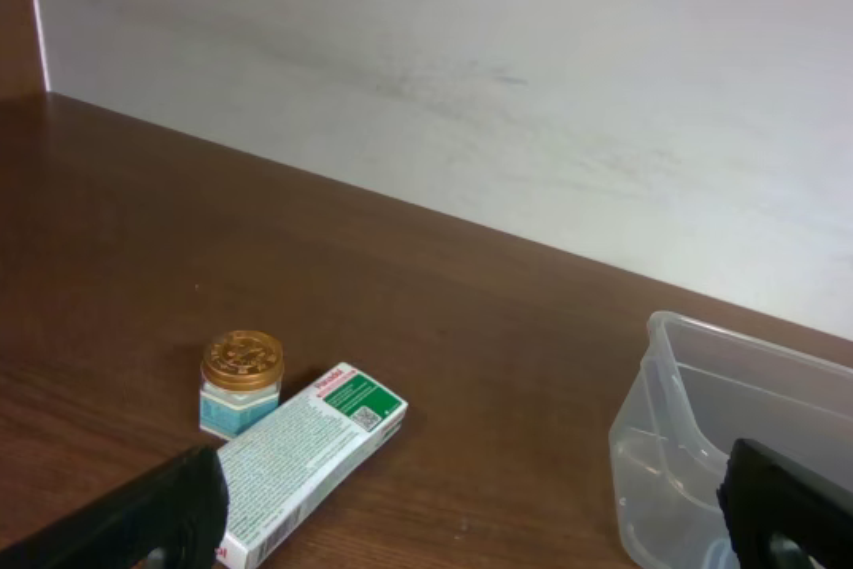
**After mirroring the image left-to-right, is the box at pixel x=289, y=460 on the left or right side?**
right

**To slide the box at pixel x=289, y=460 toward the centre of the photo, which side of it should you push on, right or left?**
left

